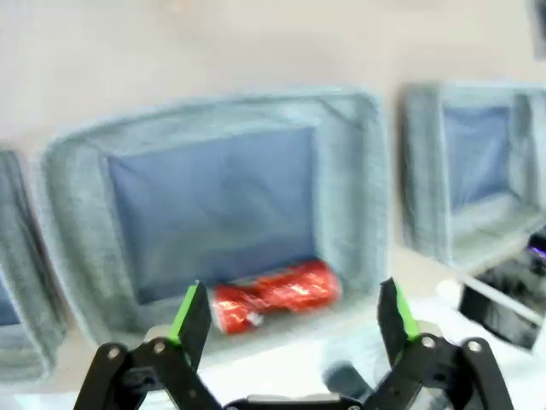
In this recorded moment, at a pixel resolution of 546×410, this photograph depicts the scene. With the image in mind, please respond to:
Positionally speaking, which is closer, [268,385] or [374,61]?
[374,61]

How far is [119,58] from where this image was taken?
0.786 feet

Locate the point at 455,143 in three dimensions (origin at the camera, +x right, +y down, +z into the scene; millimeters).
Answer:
(249, -92, 369)

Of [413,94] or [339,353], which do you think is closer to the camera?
[413,94]

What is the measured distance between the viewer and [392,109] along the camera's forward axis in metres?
0.34

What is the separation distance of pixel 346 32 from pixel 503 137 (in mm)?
328

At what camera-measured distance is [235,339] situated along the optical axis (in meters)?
0.28

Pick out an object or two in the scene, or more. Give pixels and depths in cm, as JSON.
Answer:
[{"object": "red can", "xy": [273, 295], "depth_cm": 29.2}]

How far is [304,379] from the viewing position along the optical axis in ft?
1.96

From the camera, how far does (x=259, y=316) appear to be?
0.29m

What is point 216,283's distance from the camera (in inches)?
12.58

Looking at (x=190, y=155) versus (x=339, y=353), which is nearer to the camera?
(x=190, y=155)

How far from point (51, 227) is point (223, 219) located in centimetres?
16.4

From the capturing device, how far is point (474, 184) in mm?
403

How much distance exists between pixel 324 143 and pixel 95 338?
0.943ft

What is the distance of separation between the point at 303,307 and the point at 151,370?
9.00 inches

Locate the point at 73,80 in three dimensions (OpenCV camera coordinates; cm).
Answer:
(-19.0, -12.2, 23.0)

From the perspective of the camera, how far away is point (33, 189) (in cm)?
24.0
